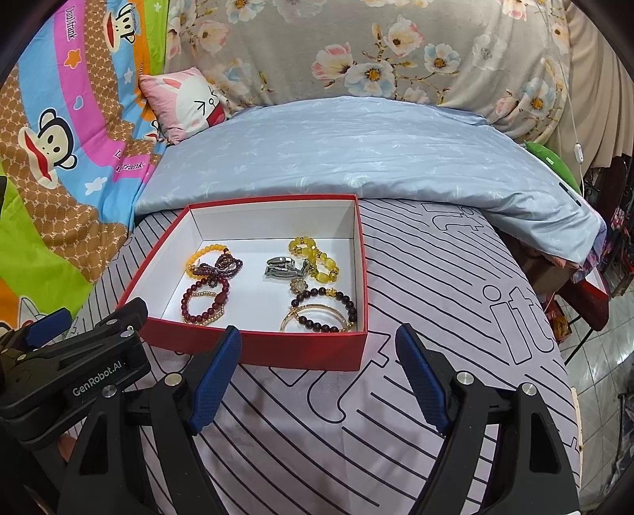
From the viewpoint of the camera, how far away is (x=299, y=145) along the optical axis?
0.522 metres

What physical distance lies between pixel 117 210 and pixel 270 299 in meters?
0.428

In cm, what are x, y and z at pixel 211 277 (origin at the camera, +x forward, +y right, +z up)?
(27.7, -13.0, -1.3)

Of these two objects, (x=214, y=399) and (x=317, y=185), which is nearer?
(x=214, y=399)

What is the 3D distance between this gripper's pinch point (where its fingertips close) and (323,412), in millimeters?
94

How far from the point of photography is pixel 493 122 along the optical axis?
778 mm

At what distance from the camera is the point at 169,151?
660 mm

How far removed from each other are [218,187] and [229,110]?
84.3cm

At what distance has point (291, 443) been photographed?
0.511 ft

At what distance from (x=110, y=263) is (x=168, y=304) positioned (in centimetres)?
21.1

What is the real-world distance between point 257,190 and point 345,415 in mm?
346

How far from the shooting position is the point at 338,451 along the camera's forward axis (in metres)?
0.150

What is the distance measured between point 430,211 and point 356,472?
0.364m

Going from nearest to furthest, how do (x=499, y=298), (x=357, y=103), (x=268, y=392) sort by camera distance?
(x=268, y=392) < (x=499, y=298) < (x=357, y=103)

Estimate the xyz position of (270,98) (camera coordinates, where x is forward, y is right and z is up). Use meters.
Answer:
(0.920, -0.218, 0.773)

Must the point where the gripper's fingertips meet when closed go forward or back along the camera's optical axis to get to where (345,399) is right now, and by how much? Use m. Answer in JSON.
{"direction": "forward", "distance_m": 0.052}

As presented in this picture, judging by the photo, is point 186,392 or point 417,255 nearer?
point 186,392

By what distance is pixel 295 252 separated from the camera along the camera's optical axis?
30.2 centimetres

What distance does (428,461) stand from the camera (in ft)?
0.432

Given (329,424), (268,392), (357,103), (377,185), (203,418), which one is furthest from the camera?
(357,103)

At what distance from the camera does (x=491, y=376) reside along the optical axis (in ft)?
0.559

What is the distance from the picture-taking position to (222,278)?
0.277 m

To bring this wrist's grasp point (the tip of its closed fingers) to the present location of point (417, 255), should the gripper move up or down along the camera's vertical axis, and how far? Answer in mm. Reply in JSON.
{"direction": "up", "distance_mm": 50}

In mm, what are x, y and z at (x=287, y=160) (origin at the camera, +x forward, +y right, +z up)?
(454, -61, 210)

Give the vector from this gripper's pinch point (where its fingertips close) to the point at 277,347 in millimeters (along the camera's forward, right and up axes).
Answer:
(41, -31, -22)

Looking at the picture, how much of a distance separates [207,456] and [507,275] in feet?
1.280

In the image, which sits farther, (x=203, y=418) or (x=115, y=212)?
(x=115, y=212)
